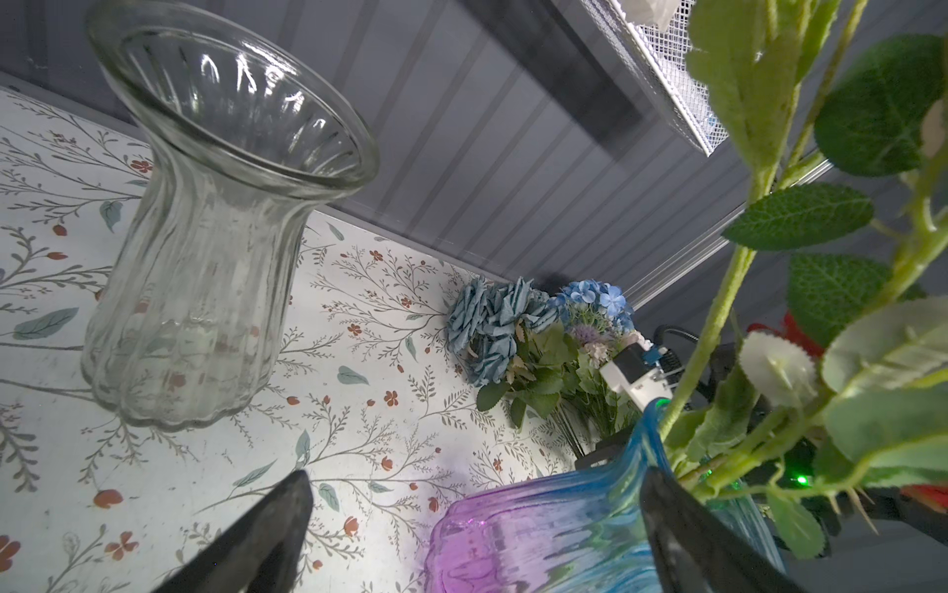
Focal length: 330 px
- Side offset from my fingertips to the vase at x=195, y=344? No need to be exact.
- 0.15 m to the left
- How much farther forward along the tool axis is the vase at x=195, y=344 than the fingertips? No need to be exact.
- 0.09 m
